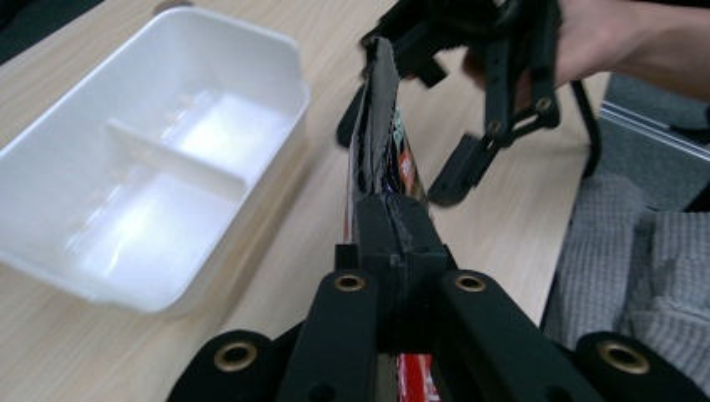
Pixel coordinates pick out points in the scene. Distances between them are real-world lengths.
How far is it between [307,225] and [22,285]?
227mm

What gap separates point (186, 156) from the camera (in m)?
0.276

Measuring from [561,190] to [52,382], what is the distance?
44.7 centimetres

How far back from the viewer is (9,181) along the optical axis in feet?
0.791

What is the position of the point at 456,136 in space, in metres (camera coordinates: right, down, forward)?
(0.105, -0.067, 0.378)

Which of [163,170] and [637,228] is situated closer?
[163,170]

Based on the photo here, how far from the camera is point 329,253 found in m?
0.310

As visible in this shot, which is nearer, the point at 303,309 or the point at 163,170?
the point at 303,309

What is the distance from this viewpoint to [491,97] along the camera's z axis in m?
0.178

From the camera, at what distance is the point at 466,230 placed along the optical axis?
12.89 inches

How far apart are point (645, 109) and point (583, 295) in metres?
1.295

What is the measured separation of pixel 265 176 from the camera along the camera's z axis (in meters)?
0.299

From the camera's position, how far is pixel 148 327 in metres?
0.274

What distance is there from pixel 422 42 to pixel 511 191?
199mm

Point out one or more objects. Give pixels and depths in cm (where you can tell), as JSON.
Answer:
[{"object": "container", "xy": [151, 158], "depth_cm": 31.2}, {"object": "packet", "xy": [379, 126]}]

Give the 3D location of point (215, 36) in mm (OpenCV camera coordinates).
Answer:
(-126, -149, 326)

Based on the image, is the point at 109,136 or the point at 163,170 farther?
the point at 163,170

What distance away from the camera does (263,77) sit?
34.5 centimetres
